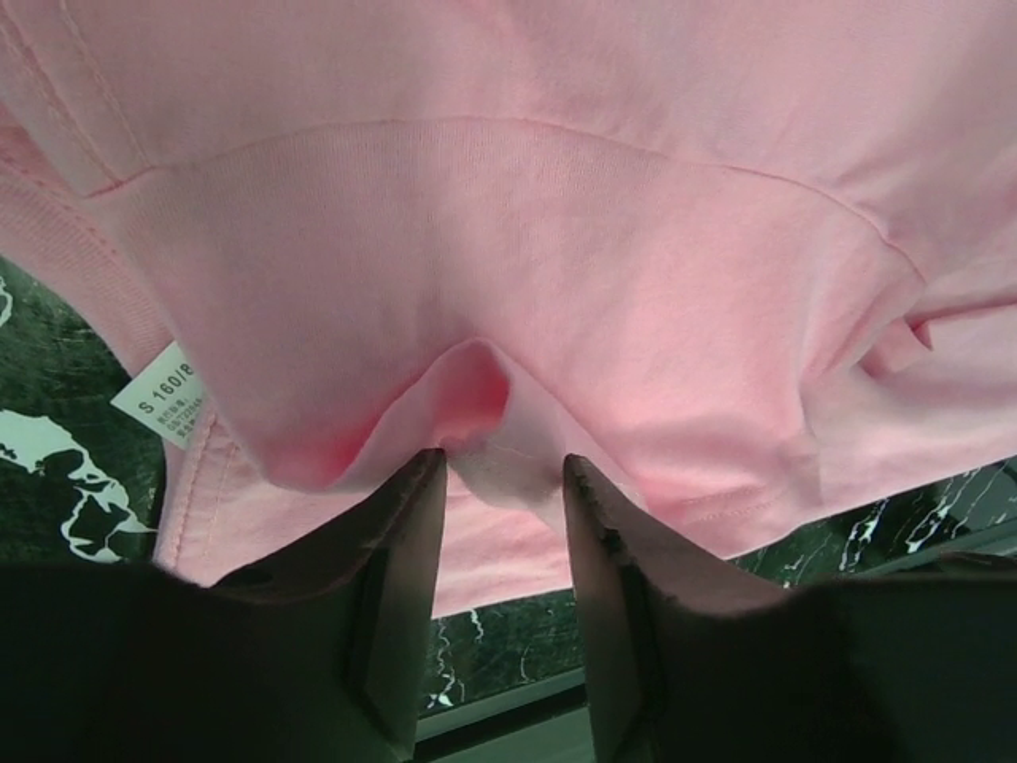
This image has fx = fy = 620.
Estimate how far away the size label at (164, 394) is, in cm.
13.6
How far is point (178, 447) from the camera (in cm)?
14.3
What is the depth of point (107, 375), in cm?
13.3
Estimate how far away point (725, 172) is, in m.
0.148
